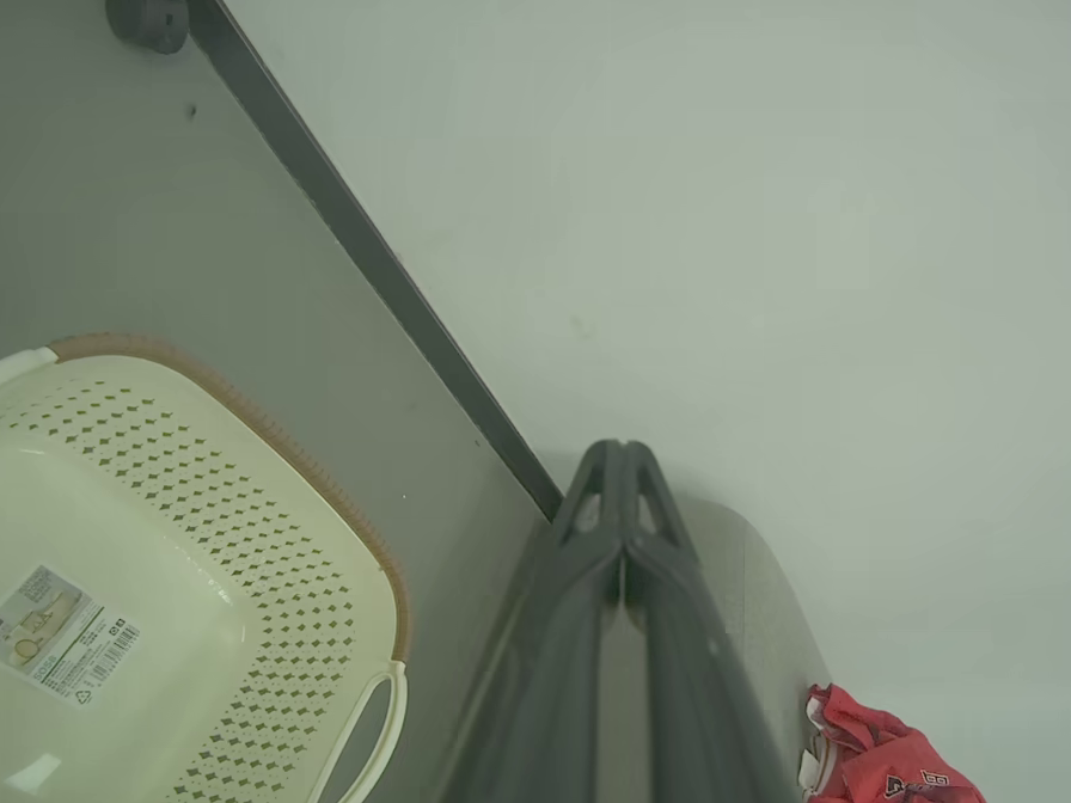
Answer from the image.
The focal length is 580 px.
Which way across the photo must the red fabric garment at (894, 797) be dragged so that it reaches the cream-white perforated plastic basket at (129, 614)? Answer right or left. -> left
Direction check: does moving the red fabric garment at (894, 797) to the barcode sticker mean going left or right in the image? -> left
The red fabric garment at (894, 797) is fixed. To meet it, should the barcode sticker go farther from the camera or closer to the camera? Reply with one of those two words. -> farther
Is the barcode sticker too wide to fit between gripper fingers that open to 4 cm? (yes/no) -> yes
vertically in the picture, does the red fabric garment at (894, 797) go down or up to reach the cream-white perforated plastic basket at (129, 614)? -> up
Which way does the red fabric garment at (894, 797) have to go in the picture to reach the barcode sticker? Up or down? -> up
